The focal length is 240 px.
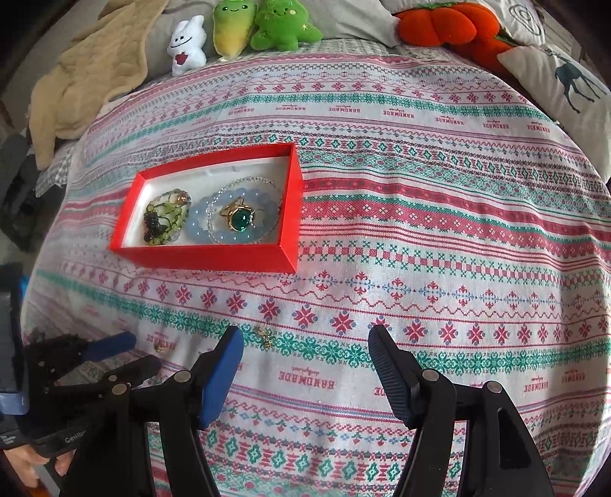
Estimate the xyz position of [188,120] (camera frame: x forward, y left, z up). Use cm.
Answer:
(29.4, 19.4, 24.3)

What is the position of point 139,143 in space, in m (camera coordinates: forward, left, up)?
(0.308, 0.310, 0.232)

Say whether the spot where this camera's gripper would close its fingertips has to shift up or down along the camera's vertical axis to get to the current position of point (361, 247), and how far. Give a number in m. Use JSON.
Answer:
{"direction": "up", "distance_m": 0.053}

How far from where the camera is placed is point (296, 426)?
0.145 m

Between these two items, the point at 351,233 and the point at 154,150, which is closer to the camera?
the point at 351,233

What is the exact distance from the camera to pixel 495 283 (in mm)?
160

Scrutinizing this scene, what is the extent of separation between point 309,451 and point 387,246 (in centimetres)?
16.9

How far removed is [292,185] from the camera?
17.0 cm

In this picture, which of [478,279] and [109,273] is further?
[109,273]

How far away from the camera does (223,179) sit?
191 mm

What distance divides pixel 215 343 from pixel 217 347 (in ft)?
0.291

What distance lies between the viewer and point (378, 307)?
6.74 inches

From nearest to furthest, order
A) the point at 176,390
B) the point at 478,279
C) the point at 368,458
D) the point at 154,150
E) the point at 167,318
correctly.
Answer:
the point at 176,390 < the point at 368,458 < the point at 478,279 < the point at 167,318 < the point at 154,150

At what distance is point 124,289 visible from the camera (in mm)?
204

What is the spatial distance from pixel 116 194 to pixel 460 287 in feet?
1.437

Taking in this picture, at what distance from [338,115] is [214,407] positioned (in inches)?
12.31

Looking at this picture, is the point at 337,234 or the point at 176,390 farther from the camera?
the point at 337,234

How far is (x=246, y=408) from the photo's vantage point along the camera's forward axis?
0.498 ft

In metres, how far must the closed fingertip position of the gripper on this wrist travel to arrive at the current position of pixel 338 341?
0.047

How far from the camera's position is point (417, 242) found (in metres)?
0.182

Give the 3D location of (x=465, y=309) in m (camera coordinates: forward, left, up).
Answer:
(0.158, -0.129, -0.033)

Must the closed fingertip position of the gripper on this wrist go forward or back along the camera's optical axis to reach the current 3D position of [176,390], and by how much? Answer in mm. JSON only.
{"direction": "back", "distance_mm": 64}

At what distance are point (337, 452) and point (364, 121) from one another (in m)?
0.338

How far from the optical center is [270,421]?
14.7 centimetres

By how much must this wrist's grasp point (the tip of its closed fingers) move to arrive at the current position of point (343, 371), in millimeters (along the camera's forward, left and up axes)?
(29, -26, -38)

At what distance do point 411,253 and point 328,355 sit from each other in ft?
0.344

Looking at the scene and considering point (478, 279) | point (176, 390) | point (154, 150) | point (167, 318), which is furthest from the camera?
point (154, 150)
